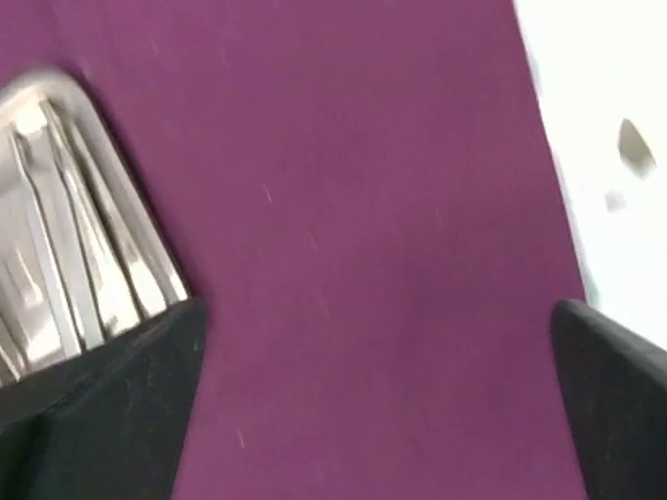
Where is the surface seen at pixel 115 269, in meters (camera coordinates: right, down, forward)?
(-0.107, 0.010, 0.325)

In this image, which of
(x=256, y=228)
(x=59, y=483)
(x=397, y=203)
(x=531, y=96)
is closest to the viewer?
(x=59, y=483)

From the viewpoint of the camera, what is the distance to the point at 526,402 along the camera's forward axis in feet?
0.869

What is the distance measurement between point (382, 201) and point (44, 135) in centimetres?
17.9

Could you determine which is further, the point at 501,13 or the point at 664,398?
the point at 501,13

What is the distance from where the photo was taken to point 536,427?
26.5 cm

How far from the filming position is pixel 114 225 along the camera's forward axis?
0.322 meters

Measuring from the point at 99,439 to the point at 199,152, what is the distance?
21.8 cm

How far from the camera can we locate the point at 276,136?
0.288 metres

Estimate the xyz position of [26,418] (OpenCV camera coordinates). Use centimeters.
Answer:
(-3.9, 2.1, 8.3)

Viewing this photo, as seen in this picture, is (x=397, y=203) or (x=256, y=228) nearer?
(x=397, y=203)

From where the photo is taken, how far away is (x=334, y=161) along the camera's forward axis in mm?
280

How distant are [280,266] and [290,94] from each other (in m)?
0.077

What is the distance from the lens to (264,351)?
0.994 ft

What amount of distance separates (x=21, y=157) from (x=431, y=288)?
0.221 m

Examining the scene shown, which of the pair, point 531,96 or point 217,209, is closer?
point 531,96

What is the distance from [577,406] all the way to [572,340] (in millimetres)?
14

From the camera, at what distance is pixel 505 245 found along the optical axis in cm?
26.0

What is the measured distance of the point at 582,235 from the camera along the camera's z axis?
0.821 feet

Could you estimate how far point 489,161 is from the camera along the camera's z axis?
258 mm

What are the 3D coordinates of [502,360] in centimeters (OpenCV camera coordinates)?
(7.2, 4.7, 26.6)

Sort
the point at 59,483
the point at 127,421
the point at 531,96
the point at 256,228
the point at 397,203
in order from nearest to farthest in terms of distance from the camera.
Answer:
the point at 59,483 < the point at 127,421 < the point at 531,96 < the point at 397,203 < the point at 256,228

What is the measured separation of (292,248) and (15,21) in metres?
0.184
